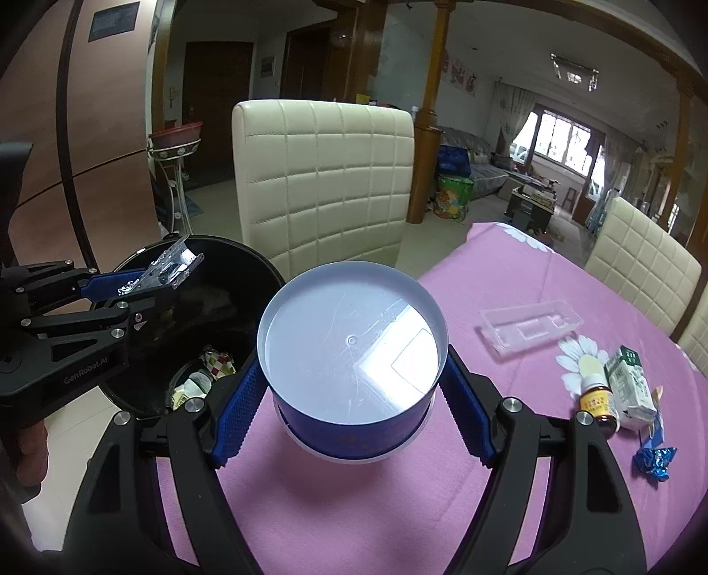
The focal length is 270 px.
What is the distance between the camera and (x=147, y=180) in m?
0.889

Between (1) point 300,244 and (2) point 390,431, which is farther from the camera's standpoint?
(1) point 300,244

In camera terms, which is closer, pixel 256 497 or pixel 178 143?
pixel 256 497

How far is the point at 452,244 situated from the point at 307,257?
6.359 ft

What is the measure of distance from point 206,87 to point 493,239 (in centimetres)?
399.1

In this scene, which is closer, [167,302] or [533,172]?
[167,302]

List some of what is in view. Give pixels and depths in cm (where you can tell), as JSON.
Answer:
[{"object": "blue foil wrapper", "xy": [654, 460]}, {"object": "bin", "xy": [248, 265], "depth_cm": 29.5}, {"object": "clear plastic tray", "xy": [529, 327]}, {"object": "small medicine bottle", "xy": [597, 400]}, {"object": "blue paper cup", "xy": [349, 349], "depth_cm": 9.4}, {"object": "green-white carton", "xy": [630, 389]}]

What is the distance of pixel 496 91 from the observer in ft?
12.994

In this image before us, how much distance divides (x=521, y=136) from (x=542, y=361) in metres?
5.944

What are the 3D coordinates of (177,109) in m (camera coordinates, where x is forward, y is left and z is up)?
(2.469, 2.317, 2.304)

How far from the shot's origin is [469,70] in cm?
316.0

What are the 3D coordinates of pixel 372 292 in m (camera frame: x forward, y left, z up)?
(0.112, -0.008, -0.003)

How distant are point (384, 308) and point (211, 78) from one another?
4148mm

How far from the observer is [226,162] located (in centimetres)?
340.1

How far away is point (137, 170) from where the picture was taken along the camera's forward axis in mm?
828

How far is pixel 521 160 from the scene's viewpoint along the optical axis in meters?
4.414

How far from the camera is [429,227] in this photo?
2.386m

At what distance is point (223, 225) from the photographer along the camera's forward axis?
1.999 meters
